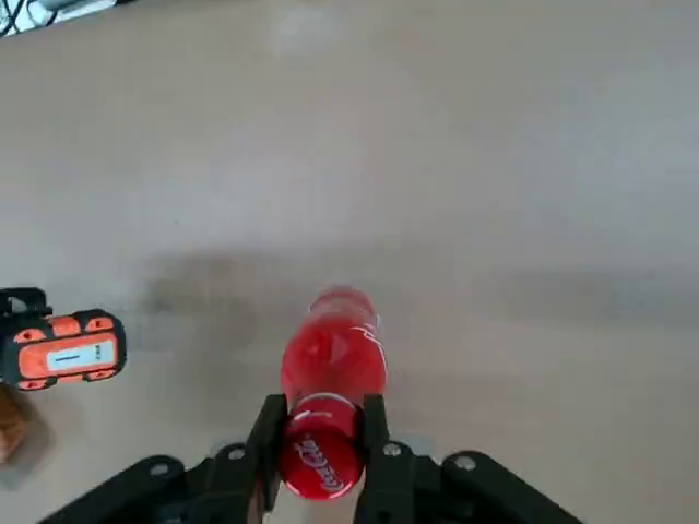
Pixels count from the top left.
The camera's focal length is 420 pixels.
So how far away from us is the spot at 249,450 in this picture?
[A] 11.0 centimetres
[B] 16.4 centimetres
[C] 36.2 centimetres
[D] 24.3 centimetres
A
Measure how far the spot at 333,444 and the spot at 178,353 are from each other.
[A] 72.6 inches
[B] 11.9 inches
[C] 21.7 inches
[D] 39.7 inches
C
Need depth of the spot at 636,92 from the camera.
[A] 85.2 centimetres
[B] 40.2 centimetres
B
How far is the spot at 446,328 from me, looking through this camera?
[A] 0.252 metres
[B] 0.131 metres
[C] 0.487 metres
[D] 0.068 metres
C
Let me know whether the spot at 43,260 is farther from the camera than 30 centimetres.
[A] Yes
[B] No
A
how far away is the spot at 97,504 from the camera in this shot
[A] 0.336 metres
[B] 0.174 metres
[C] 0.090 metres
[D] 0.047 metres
C
